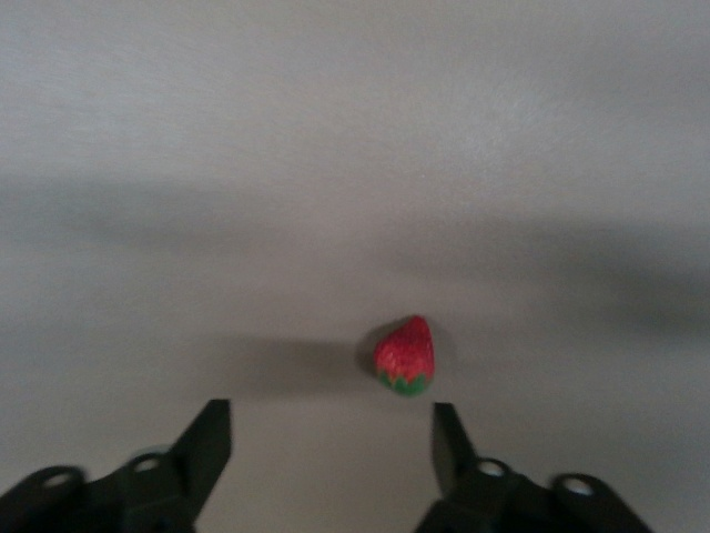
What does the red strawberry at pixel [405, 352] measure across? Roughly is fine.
31mm
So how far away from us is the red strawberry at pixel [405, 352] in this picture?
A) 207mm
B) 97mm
A
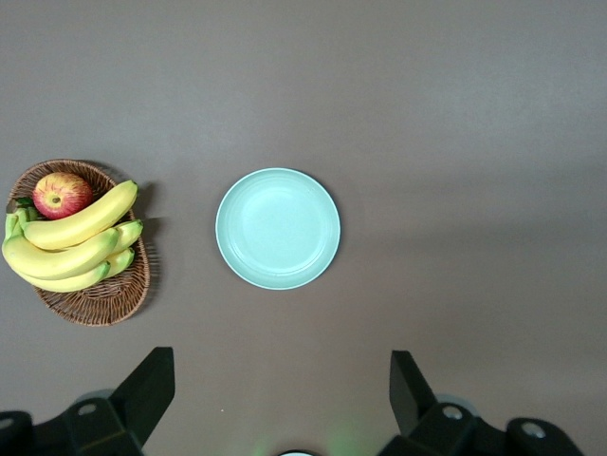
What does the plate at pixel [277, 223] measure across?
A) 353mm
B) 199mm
B
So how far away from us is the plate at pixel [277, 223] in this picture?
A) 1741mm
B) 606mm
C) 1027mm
B
